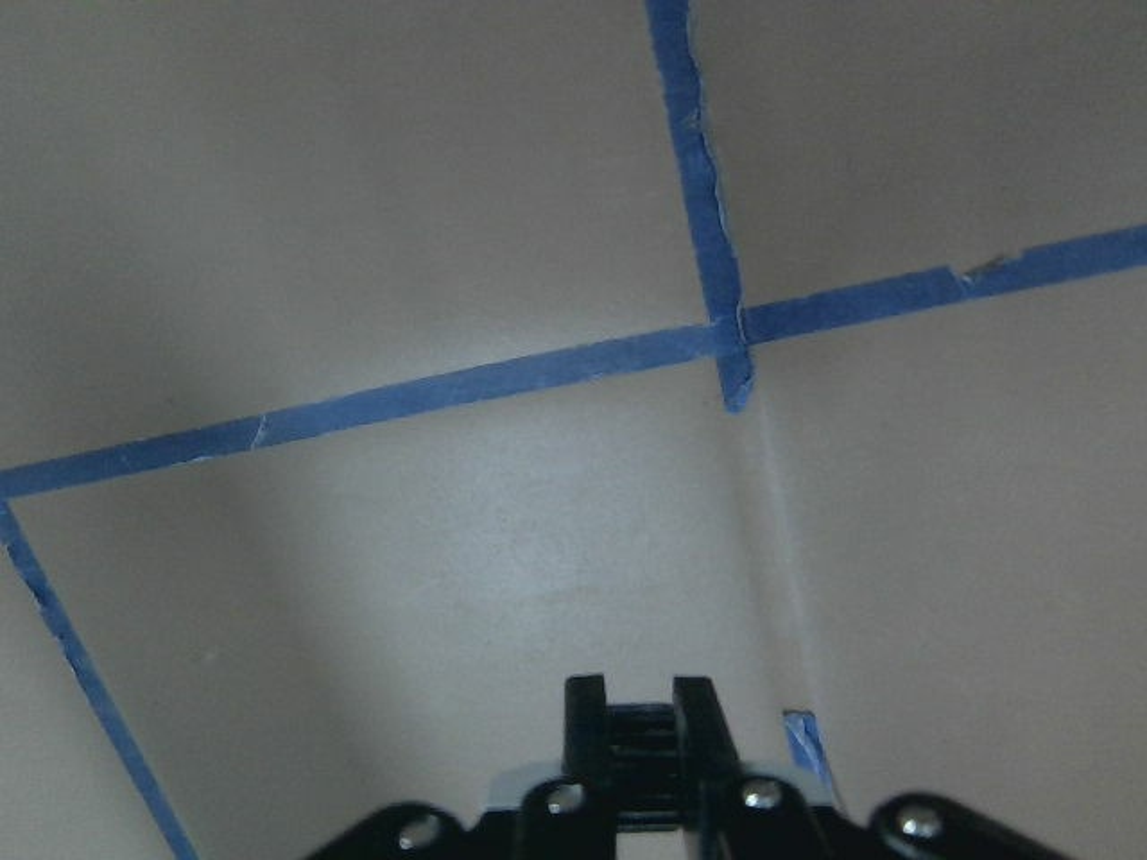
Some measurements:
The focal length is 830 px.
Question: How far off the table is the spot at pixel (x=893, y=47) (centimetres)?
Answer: 0.0 cm

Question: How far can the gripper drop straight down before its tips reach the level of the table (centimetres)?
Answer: 8.6 cm

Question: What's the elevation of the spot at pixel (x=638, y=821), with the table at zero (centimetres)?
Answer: 11.4 cm

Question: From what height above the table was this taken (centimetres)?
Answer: 21.4 cm

